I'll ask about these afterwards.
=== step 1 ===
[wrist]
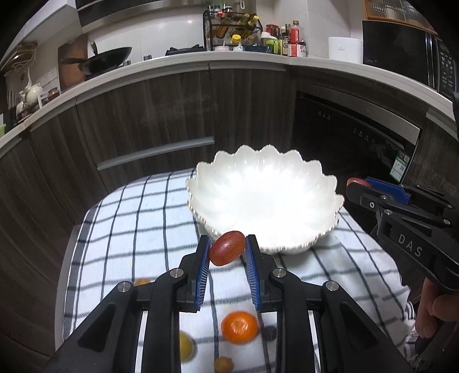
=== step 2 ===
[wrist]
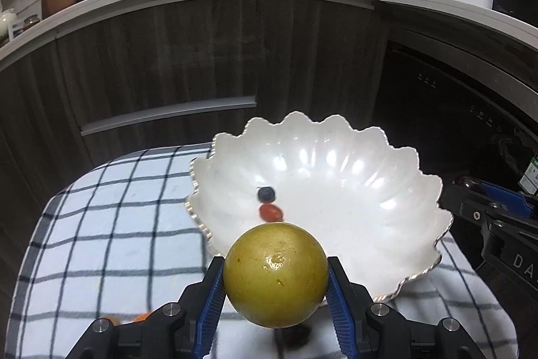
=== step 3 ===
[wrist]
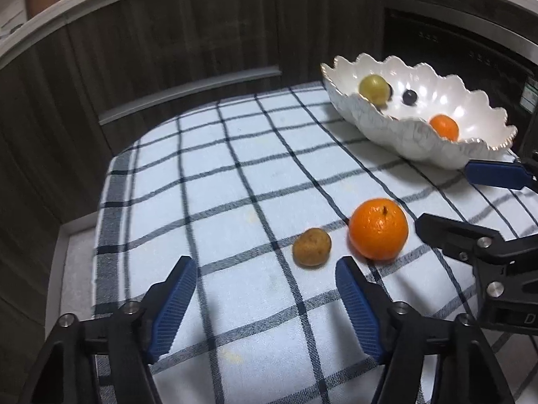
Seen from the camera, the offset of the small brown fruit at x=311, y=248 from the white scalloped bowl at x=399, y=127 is 9.2 cm to the left, 9.7 cm down and 3.5 cm back.
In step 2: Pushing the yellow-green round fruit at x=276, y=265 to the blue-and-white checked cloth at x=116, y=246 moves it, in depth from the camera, farther
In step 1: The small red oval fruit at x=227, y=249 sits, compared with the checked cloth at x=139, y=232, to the right in the photo.
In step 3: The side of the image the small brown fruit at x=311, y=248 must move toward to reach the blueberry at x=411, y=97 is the right.
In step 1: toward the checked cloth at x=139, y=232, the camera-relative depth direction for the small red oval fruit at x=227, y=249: farther
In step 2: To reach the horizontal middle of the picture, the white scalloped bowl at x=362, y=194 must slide left.
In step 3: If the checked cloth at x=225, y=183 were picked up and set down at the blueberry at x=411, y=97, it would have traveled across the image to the right.
